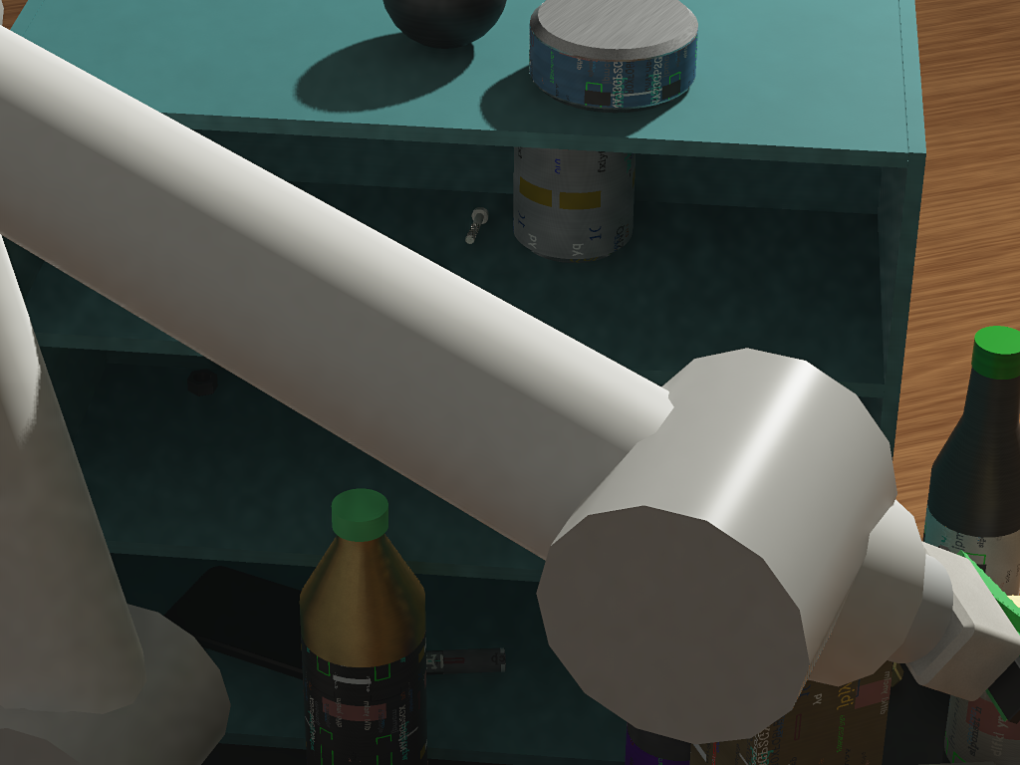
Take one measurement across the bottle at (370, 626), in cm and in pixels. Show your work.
Actual span ≈ 6.7 cm
Opposite edges: (301, 627), (425, 626)
Span in pixels = √((425 − 301)² + (627 − 626)²) = 124 px
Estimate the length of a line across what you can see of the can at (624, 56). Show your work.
Actual span ≈ 8.3 cm
Opposite edges: (529, 56), (695, 56)
Span in pixels = 695 − 529 = 166 px
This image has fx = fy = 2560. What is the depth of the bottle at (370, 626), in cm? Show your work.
Distance from the camera = focal length × actual span / span in pixels = 2560 × 6.7 / 124 = 138.3 cm
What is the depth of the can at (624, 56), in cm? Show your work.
Distance from the camera = focal length × actual span / span in pixels = 2560 × 8.3 / 166 = 128.0 cm
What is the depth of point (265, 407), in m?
1.54
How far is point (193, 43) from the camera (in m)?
1.34
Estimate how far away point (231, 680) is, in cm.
153.2
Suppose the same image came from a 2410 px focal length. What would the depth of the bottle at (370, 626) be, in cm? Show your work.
Distance from the camera = focal length × actual span / span in pixels = 2410 × 6.7 / 124 = 130.2 cm
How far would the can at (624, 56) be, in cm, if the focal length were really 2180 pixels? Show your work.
Distance from the camera = focal length × actual span / span in pixels = 2180 × 8.3 / 166 = 109.0 cm
